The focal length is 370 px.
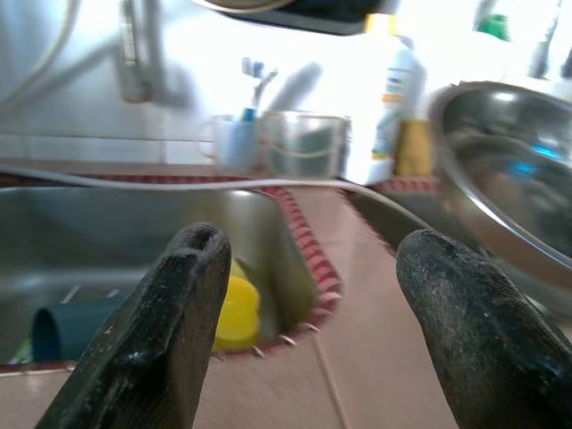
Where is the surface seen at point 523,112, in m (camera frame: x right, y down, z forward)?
(0.165, -0.070, 0.252)

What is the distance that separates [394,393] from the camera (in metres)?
0.19

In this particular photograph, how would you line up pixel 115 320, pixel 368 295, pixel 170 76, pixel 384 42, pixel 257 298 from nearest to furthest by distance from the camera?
pixel 115 320, pixel 368 295, pixel 257 298, pixel 384 42, pixel 170 76

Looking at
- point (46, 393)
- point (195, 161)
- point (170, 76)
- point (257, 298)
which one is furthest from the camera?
point (195, 161)

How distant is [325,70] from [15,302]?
1.757 ft

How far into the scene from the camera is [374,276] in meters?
0.30

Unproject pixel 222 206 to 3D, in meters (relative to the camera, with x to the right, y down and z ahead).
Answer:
(-0.092, -0.007, 0.506)

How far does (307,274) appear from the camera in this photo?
1.069 feet

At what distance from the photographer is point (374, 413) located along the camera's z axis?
7.00 inches

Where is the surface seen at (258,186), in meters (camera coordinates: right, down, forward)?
(-0.040, -0.035, 0.497)

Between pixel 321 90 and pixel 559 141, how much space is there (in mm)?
370

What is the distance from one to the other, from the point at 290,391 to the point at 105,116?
1.592ft

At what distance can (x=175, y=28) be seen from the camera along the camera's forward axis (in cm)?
49.4

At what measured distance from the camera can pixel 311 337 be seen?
0.23m

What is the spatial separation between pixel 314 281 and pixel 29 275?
0.41 meters

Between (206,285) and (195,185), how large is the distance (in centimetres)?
42.4

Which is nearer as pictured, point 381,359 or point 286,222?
point 381,359

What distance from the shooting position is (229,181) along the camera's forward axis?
50.4 cm

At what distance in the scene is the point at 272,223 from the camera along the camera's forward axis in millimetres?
478

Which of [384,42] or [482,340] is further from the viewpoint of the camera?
[384,42]

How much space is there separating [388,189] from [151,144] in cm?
36.7

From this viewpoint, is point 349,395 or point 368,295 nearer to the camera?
point 349,395

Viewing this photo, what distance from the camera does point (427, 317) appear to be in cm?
8.6
